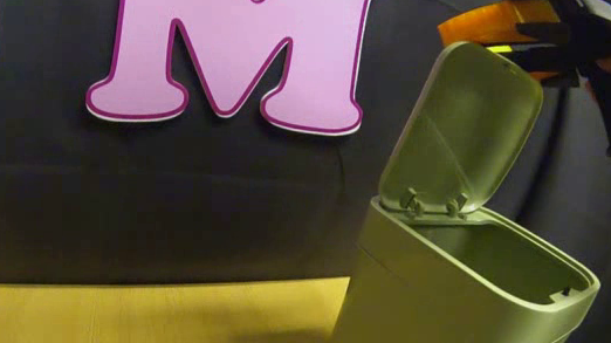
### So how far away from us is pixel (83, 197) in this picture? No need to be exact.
Measured from the camera, pixel (83, 197) is 39 centimetres away.

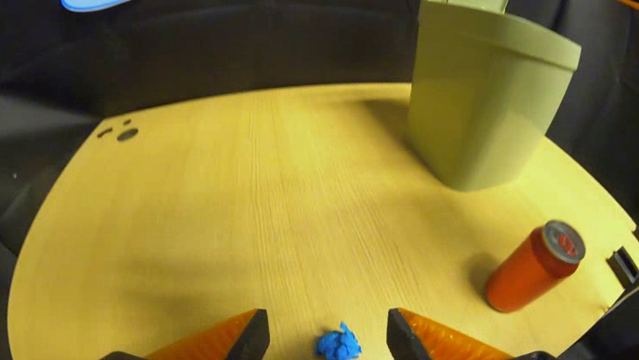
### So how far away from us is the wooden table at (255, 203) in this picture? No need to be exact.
Measured from the camera, the wooden table at (255, 203) is 33 centimetres away.

